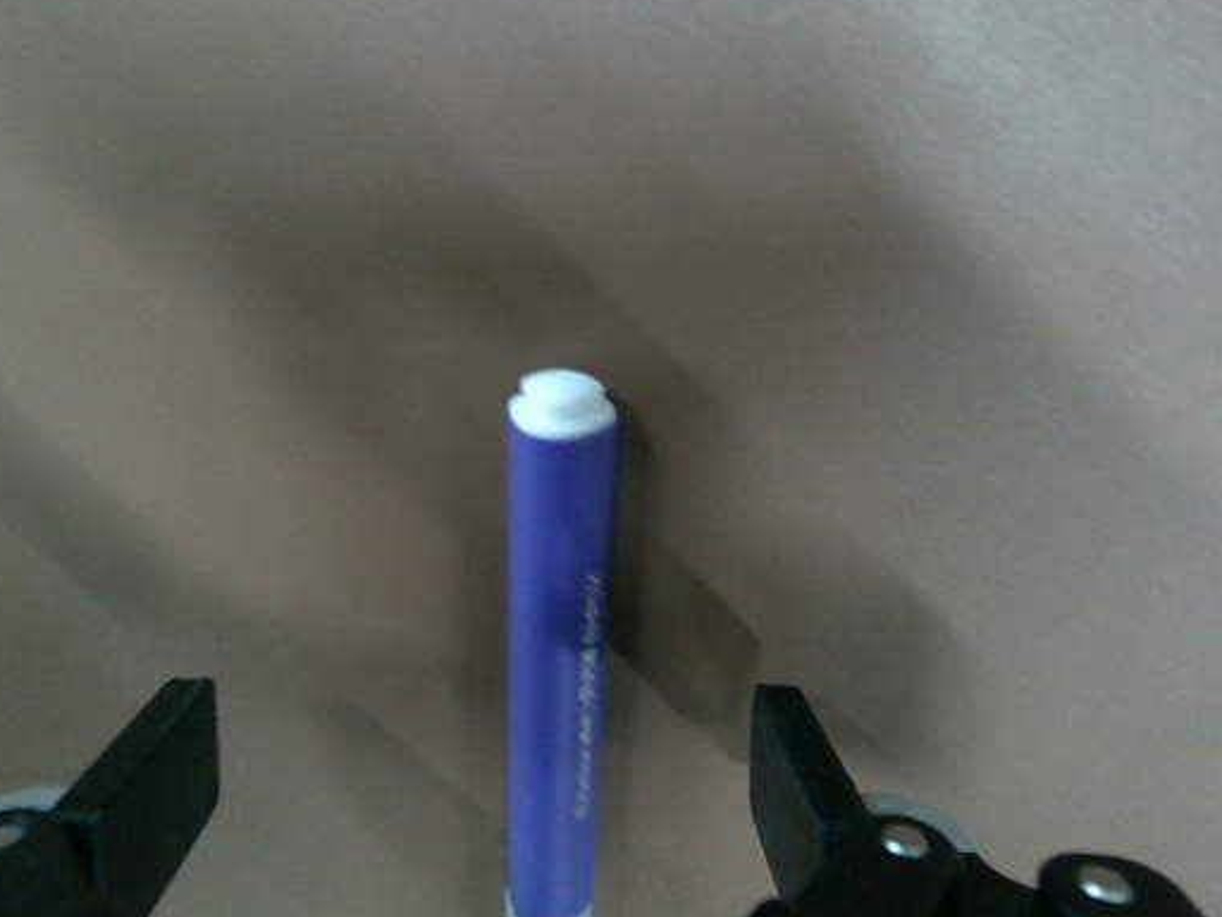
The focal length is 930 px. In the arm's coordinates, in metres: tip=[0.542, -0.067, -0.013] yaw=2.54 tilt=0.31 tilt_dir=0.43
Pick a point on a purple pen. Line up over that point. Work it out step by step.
Purple pen: at (562, 431)
Going straight down, the gripper lands at: (486, 706)
Gap right in the image ≈ 0.016 m
Gap up in the image ≈ 0.061 m
Image right, in the arm's axes = (cos(yaw), sin(yaw)) = (cos(2.54), sin(2.54)) = (-0.824, 0.566)
Image up, in the arm's axes = (-sin(yaw), cos(yaw)) = (-0.566, -0.824)
Move = gap right × image right + gap up × image up = 0.016 × (-0.824, 0.566) + 0.061 × (-0.566, -0.824) = (-0.048, -0.041) m
New position = tip + move = (0.542, -0.067) + (-0.048, -0.041) = (0.494, -0.108) m
Distance to move = √((-0.048)² + (-0.041)²) = 0.063 m
Lined up already (within 0.02 m)? 0.063 ≥ 0.02, so no
